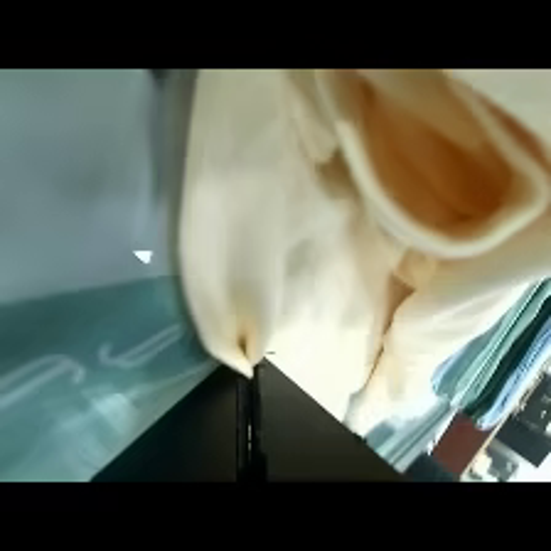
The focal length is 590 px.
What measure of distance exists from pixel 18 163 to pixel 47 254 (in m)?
0.019

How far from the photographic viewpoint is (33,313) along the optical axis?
0.107 metres

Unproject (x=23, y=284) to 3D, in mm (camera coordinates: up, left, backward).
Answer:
(0, 40, -102)

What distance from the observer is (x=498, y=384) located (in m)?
0.976

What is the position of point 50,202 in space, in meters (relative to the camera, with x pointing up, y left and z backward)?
(0.013, 0.034, -0.097)

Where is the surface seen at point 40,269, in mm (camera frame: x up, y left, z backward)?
(3, 38, -103)

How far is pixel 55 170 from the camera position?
3.70 inches

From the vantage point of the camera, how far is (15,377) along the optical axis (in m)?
0.112

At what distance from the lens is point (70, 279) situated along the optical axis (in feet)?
0.358

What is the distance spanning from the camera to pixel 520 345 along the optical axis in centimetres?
95.4

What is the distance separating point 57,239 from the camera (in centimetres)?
10.2

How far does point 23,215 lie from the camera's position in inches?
3.70

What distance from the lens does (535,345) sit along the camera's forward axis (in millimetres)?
942
